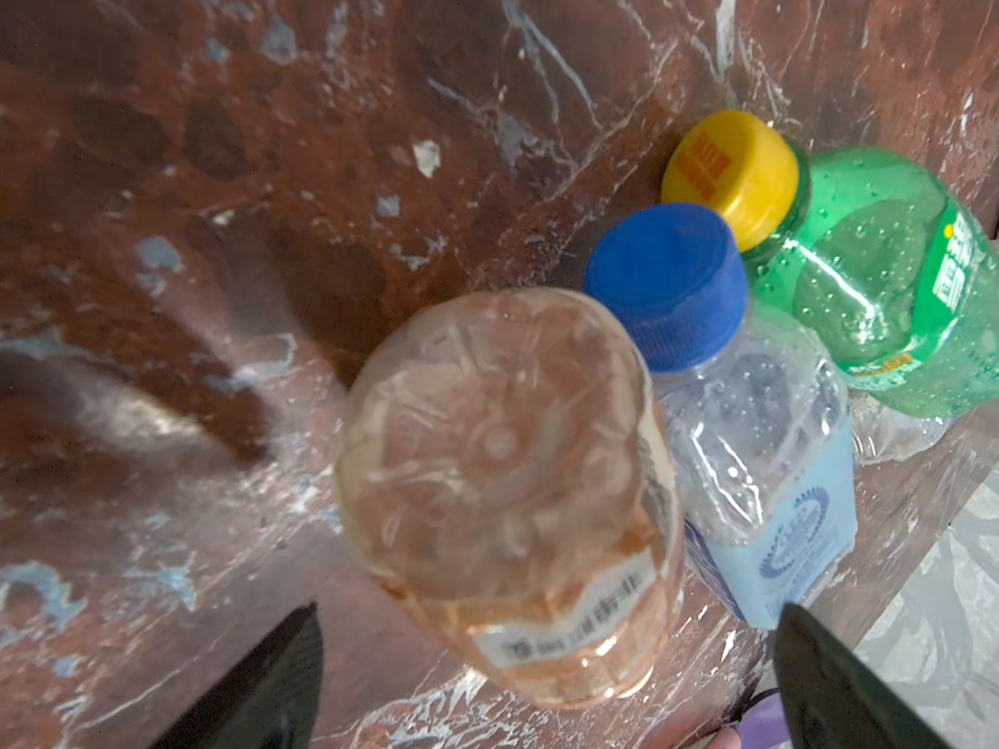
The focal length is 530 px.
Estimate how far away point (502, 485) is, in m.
0.074
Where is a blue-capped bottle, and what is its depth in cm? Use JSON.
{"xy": [751, 392], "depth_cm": 11.7}
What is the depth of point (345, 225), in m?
0.099
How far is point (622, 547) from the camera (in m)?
0.070
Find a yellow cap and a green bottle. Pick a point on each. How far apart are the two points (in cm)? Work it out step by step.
Yellow cap: at (730, 171), depth ≈ 11.9 cm
Green bottle: at (871, 255), depth ≈ 13.4 cm
Difference in the image plane ≈ 4.4 cm
Depth difference = 13.4 − 11.9 = 1.5 cm
Distance = √(difference in the image plane² + depth difference²) = √(4.4² + 1.5²) = 4.6 cm
